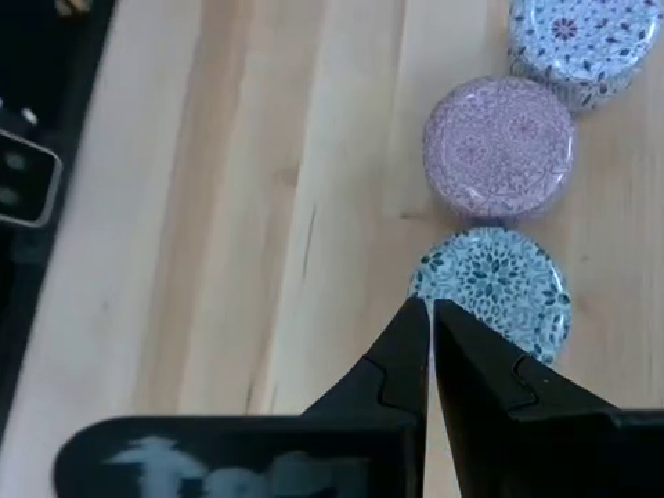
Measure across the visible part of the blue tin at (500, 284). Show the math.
True span ≈ 5.7 cm
Edge pixels: (427, 253), (570, 314)
Span in the image = √((570 − 427)² + (314 − 253)²) = 155 px
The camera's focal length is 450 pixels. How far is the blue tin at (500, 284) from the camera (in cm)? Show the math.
Depth = focal length × true span / span in the image = 450 × 5.7 / 155 = 16.5 cm
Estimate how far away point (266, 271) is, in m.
0.228
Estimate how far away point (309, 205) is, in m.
0.232
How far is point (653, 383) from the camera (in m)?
0.188
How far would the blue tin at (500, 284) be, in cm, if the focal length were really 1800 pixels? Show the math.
Depth = focal length × true span / span in the image = 1800 × 5.7 / 155 = 66.2 cm
